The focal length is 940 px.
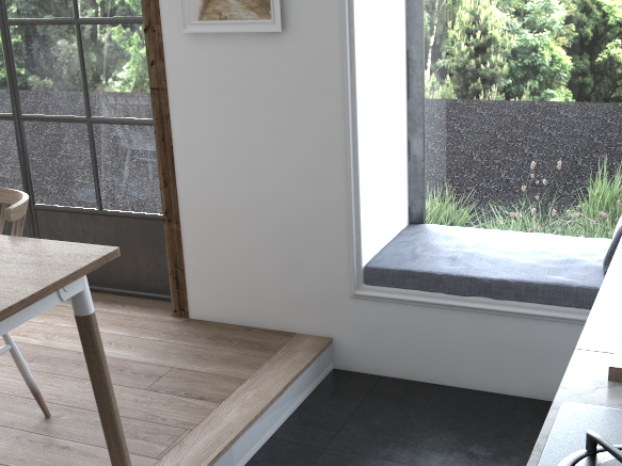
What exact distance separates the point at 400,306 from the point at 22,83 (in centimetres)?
203

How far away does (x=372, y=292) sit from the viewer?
373 cm

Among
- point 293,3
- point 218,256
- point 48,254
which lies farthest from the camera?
point 218,256

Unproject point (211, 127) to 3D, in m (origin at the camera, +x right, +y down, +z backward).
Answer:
(-0.40, -0.43, -3.80)

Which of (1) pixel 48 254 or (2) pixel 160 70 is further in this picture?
(2) pixel 160 70

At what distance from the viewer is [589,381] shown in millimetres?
1795

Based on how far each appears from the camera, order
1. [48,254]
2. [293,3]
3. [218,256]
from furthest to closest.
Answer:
[218,256], [293,3], [48,254]

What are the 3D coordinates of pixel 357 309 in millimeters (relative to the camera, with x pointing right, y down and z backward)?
(188, 309, -3780)

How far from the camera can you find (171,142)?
154 inches

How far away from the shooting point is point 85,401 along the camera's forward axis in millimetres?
3431

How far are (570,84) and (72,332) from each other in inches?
91.1

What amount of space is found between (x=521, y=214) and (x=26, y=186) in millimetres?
2304

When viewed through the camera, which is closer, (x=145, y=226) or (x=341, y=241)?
(x=341, y=241)

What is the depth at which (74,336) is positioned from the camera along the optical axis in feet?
13.2

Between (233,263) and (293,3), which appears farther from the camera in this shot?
(233,263)

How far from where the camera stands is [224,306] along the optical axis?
4.04 meters

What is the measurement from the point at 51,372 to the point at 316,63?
1578 millimetres

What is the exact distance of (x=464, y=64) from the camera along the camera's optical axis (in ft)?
12.8

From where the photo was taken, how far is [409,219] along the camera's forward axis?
4.22 m

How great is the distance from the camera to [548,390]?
355 cm

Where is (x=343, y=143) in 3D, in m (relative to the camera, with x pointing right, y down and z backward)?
(0.12, -0.34, -3.59)

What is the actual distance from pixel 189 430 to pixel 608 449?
1955mm

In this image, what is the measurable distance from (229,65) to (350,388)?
136 centimetres
